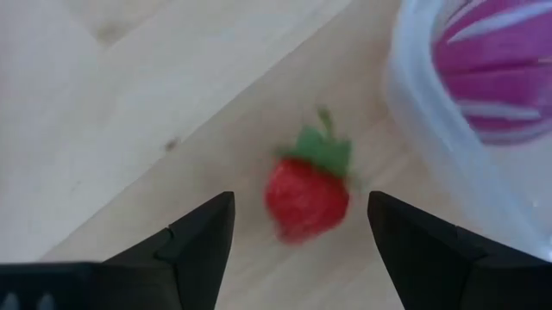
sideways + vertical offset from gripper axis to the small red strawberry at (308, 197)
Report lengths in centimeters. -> You'd go 0.1 cm right and 0.9 cm up.
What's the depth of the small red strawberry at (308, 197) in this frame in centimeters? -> Estimated at 9.8 cm.
